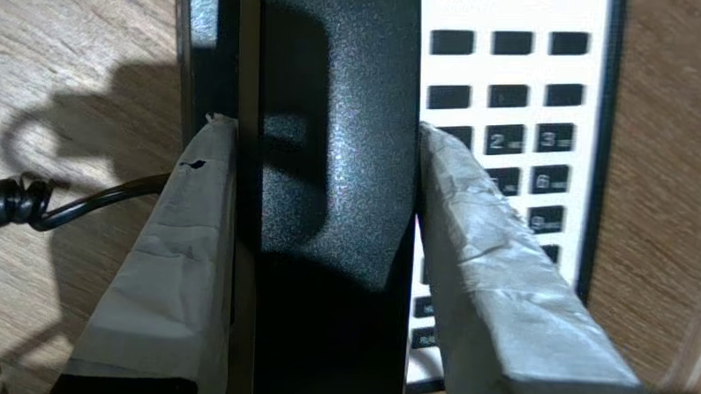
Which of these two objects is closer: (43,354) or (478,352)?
(478,352)

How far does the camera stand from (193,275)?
0.070 m

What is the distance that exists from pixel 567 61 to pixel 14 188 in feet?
0.621

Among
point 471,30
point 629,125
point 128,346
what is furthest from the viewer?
point 629,125

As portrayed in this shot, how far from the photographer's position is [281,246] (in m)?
0.093

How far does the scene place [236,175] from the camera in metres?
0.097

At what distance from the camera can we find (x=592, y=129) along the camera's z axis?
0.690ft

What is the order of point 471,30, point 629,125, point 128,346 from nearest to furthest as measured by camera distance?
point 128,346
point 471,30
point 629,125

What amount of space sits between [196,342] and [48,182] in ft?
0.542

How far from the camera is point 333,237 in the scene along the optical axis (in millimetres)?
95

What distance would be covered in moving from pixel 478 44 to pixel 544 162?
0.159 ft

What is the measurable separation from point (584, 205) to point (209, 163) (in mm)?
166

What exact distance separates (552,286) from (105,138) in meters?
0.174

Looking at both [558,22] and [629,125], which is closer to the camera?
[558,22]

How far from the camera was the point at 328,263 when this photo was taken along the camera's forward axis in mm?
95

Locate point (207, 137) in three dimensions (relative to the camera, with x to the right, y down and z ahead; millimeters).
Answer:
(-24, -10, 96)

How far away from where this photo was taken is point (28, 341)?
0.202 m

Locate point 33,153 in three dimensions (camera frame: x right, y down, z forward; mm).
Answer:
(-114, -15, 196)

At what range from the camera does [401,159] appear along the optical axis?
0.096 m

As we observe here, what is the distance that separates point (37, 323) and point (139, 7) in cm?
12.2

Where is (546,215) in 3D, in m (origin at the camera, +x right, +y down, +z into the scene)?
(0.067, 0.006, 0.214)

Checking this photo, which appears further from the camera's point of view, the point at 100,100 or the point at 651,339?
the point at 651,339

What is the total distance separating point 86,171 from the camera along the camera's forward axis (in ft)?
0.665
